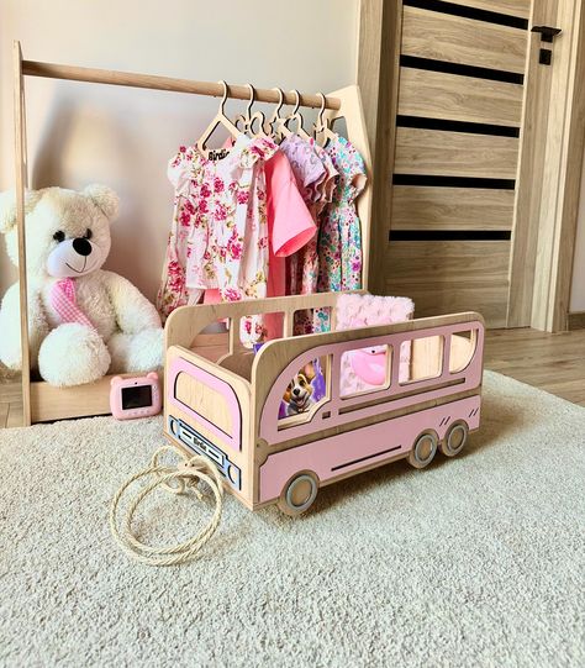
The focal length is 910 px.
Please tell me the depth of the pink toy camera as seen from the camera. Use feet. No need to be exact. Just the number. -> 6
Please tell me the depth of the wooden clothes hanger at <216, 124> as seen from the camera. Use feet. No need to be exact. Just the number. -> 7
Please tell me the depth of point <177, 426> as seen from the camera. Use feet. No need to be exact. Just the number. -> 6
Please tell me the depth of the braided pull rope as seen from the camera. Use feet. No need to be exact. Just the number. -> 5
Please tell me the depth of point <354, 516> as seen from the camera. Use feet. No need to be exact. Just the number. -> 5
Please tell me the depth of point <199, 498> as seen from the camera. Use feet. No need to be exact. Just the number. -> 5
